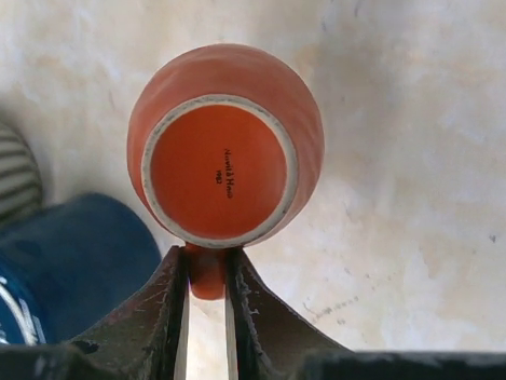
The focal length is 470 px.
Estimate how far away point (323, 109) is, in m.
0.203
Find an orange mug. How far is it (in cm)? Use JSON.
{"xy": [227, 131], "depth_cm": 10.7}
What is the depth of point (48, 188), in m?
0.297
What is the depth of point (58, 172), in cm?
28.9
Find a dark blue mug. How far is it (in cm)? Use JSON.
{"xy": [29, 285], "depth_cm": 20.3}
